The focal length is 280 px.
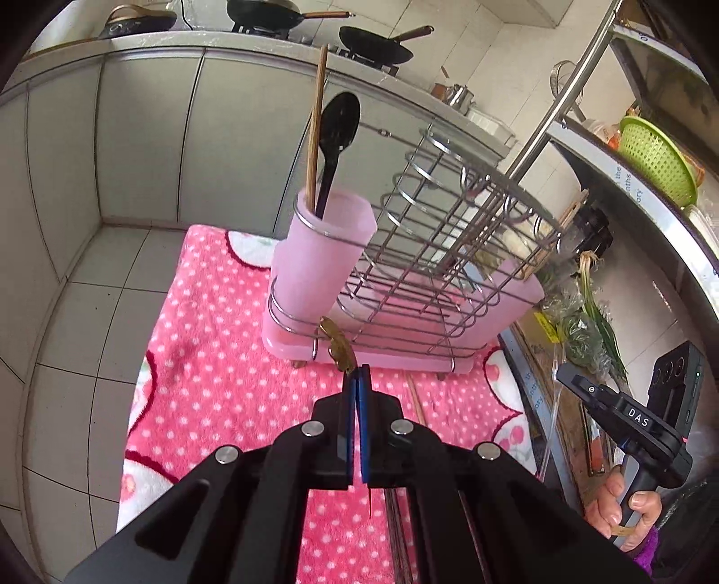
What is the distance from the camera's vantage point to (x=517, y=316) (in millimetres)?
278

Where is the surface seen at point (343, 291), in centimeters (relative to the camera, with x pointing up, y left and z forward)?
(1.5, 1.5, 32.4)

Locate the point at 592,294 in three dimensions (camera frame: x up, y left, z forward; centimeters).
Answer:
(2.4, -57.5, 49.3)

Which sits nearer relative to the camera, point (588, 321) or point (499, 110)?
point (588, 321)

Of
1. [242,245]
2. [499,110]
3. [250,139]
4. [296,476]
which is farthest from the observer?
[499,110]

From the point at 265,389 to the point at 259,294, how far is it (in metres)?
0.117

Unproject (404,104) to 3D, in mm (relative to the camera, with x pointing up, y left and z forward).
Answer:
(666, -158, 738)

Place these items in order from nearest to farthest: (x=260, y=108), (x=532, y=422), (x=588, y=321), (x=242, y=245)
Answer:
(x=242, y=245)
(x=532, y=422)
(x=588, y=321)
(x=260, y=108)

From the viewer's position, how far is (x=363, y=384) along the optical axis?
10.6cm

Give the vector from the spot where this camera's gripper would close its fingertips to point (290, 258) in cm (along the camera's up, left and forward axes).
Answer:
(7.0, 5.0, 7.4)

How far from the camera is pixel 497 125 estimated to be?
0.844 meters

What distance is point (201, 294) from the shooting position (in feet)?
0.902

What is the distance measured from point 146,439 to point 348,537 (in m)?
0.196

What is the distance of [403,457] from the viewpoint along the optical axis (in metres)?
0.071

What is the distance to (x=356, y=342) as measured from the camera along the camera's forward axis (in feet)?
0.927

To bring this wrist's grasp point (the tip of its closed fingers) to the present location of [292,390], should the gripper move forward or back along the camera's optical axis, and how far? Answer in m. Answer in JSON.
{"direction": "forward", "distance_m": 0.133}

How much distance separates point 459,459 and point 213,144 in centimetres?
99.0

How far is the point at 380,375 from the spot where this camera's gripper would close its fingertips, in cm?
19.7

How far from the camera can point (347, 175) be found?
93.1cm

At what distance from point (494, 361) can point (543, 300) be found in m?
0.295

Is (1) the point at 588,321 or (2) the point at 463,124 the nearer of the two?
(1) the point at 588,321

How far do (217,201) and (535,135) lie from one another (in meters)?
1.017

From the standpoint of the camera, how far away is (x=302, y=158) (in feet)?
2.747

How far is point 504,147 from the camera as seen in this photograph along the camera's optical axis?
2.972 ft

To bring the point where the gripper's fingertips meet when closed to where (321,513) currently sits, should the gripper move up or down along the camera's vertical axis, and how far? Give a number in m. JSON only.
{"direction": "down", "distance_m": 0.150}

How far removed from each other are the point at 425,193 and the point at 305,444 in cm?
113.6

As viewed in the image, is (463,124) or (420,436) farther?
(463,124)
